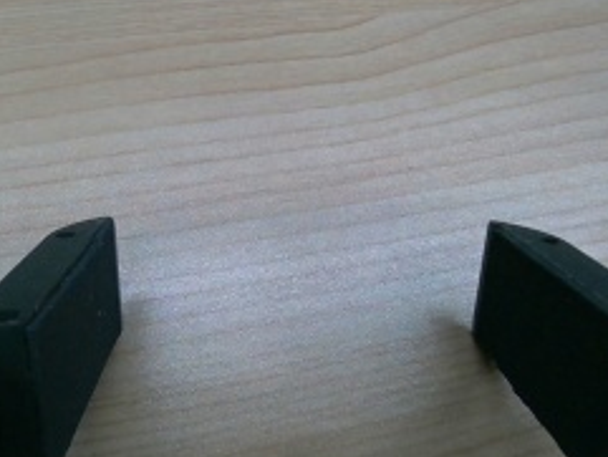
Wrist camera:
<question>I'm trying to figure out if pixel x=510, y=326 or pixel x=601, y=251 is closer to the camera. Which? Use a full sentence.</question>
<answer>Of pixel x=510, y=326 and pixel x=601, y=251, the shallower in depth is pixel x=510, y=326.</answer>
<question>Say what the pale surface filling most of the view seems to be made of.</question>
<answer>It seems to be made of light wood or a wood-look laminate.</answer>
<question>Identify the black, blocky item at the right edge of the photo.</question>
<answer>It is one of the gripper's fingers.</answer>
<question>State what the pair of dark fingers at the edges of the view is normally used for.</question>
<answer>Gripping and picking up objects.</answer>
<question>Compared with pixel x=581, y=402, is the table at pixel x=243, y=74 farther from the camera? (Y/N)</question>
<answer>Y.</answer>
